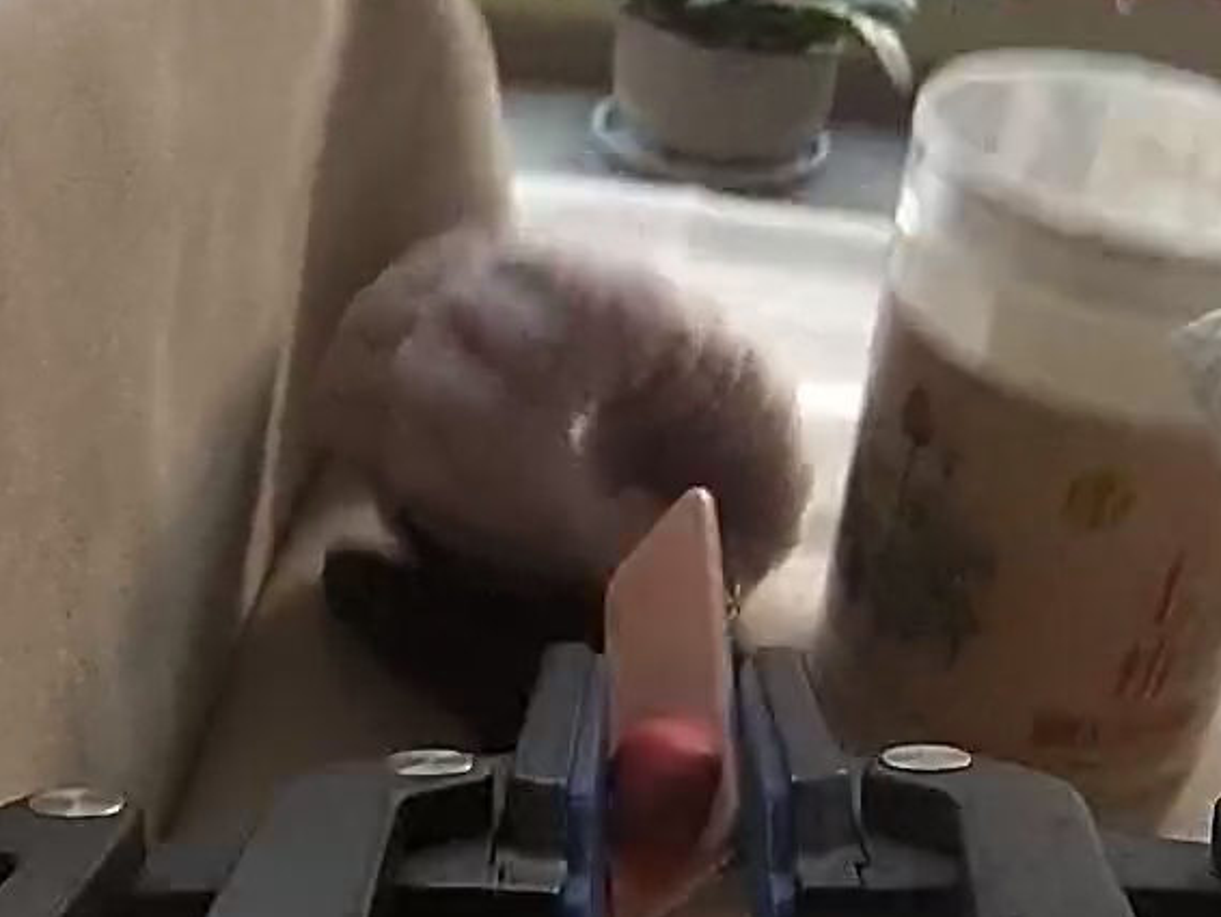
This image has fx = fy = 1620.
object length the fluffy lilac scrunchie (inches) = 3.4
measured depth of the potted orchid (inches) = 68.7
true width of the fluffy lilac scrunchie (inches) = 2.0
depth of the fluffy lilac scrunchie (inches) = 9.8
